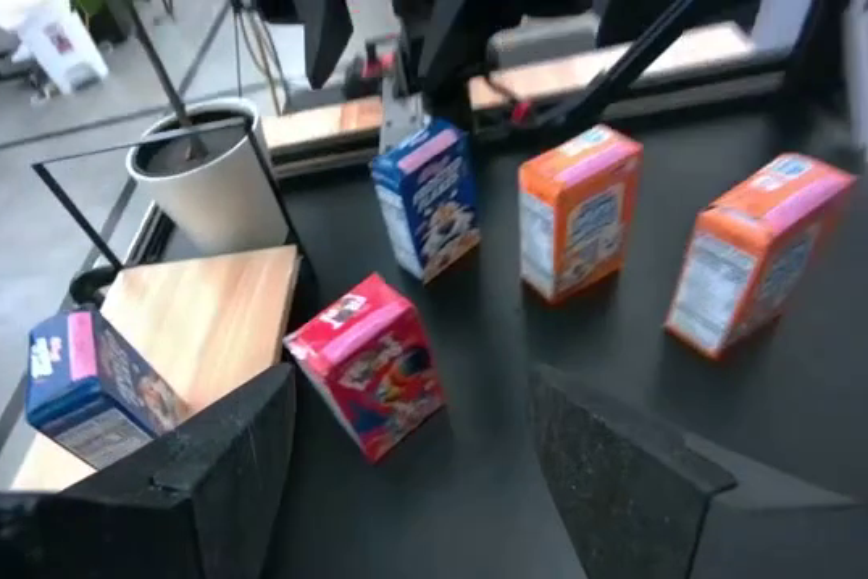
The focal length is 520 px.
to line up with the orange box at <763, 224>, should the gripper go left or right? Right
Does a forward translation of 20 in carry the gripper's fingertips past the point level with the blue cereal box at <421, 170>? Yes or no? Yes
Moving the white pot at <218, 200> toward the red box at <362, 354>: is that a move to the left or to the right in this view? Right
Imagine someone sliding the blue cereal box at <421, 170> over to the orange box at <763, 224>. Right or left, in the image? Right
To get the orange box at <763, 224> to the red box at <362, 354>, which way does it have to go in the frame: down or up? Down
